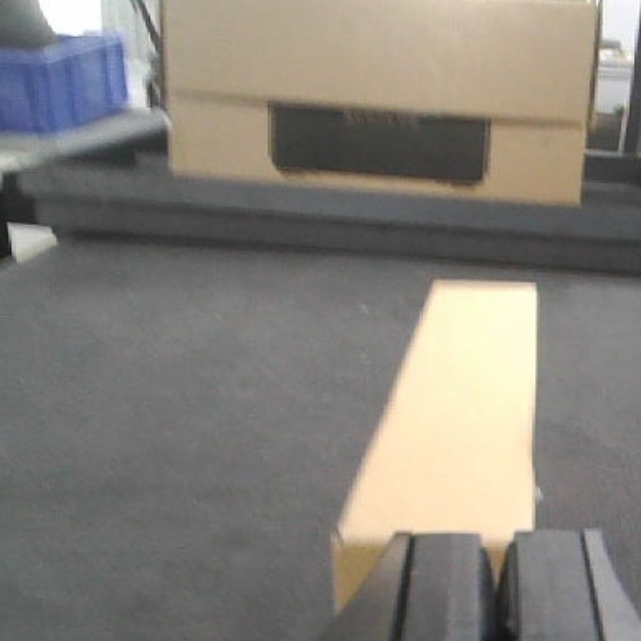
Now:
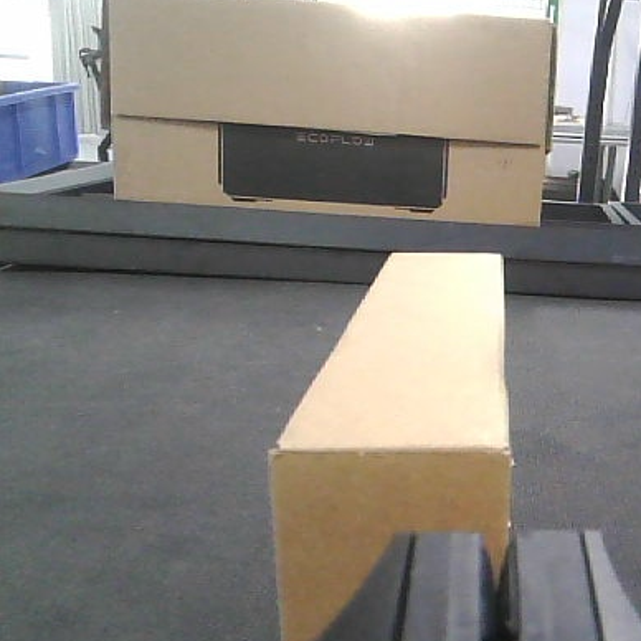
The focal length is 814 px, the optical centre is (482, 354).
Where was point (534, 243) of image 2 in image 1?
[573, 222]
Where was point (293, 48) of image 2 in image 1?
[340, 26]
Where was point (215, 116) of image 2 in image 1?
[266, 93]
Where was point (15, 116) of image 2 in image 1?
[69, 70]
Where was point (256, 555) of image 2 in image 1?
[309, 549]
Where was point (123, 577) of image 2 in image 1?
[193, 567]
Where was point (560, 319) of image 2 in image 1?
[596, 299]
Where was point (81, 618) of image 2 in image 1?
[159, 606]
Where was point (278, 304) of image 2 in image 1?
[325, 280]
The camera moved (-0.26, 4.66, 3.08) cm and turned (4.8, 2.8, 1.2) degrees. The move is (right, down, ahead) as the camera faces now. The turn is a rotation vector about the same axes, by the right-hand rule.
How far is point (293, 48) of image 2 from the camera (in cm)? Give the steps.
In image 1: (340, 26)
Lens distortion: small
Corrected for the turn = (340, 26) rotated by (-4.8, -2.8, -1.2) degrees = (297, 103)
Shift in y = 103 - 48 = 55 px
Pixels from centre = 103 - 354 = -251 px
Depth = (focal length · move down - pixels from centre · move ahead) / shift = (814 · 4.66 - (-251) · 3.08) / 55 = (3793.24 - (-773.08)) / 55 = 4566.32 / 55 = 83.0 cm
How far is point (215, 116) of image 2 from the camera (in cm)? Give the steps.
In image 1: (266, 93)
Lens distortion: small
Corrected for the turn = (266, 93) rotated by (-4.8, -2.8, -1.2) degrees = (224, 168)
Shift in y = 168 - 116 = 52 px
Pixels from centre = 168 - 354 = -186 px
Depth = (focal length · move down - pixels from centre · move ahead) / shift = (814 · 4.66 - (-186) · 3.08) / 52 = (3793.24 - (-572.88)) / 52 = 4366.12 / 52 = 84.0 cm
